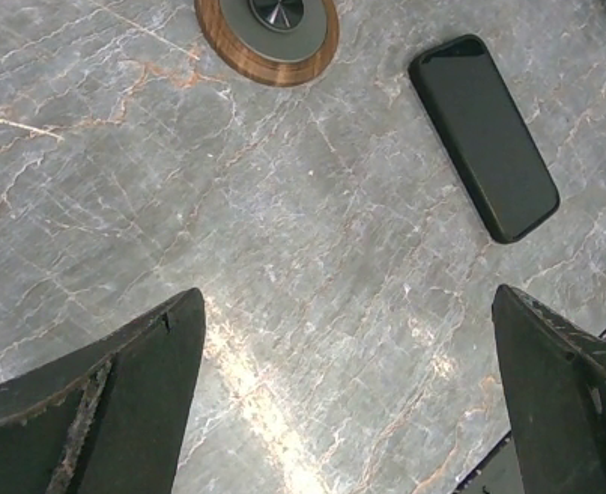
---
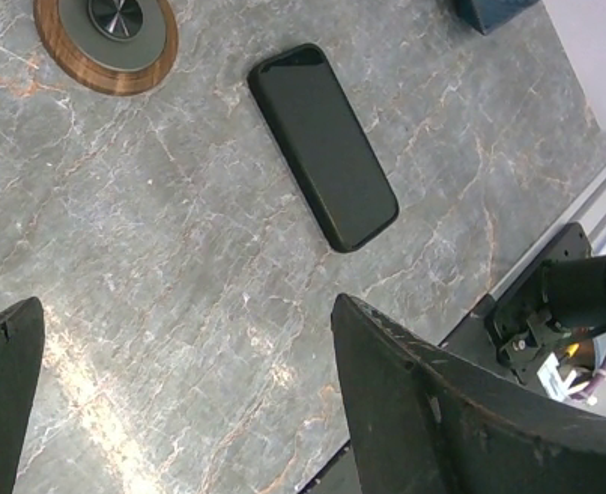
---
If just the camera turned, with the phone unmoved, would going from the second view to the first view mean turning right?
no
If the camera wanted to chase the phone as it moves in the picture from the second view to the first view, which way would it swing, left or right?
right
